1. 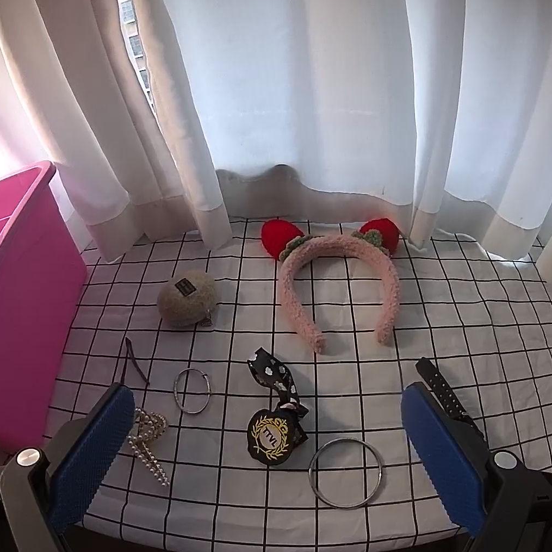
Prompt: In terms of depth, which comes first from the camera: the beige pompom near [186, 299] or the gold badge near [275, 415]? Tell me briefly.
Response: The gold badge sits closer.

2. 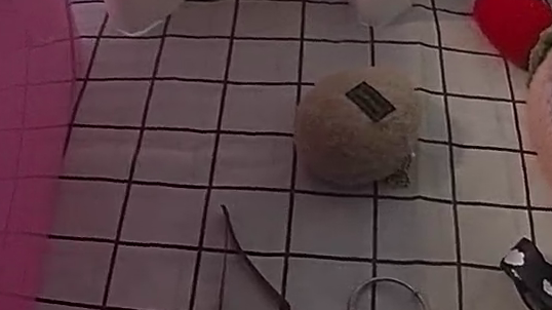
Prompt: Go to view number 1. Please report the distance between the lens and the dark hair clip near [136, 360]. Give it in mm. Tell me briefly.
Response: Approximately 370 millimetres.

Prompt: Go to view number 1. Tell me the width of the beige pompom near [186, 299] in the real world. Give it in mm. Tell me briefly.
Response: roughly 72 millimetres

